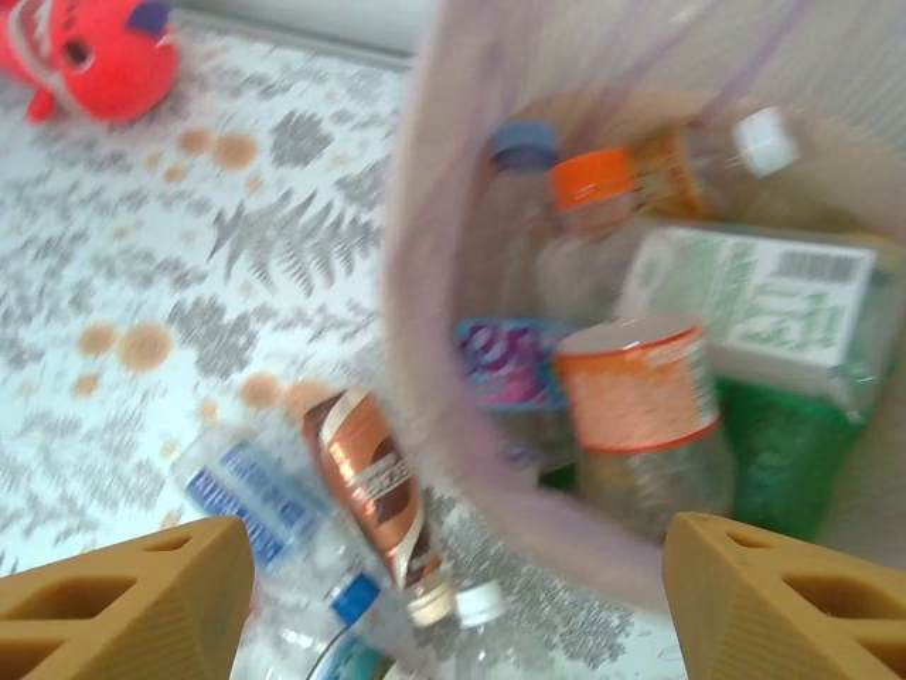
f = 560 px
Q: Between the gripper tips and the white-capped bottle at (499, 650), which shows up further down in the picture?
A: the white-capped bottle at (499, 650)
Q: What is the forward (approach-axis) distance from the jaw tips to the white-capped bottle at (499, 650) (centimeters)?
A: around 18.0 cm
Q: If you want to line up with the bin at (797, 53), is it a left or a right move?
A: right
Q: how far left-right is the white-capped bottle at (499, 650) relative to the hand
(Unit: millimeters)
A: 30 mm right
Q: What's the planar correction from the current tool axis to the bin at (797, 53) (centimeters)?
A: 14.9 cm right, then 7.7 cm up
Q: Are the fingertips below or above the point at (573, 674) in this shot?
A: above
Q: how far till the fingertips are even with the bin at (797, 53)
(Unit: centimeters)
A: around 20.2 cm
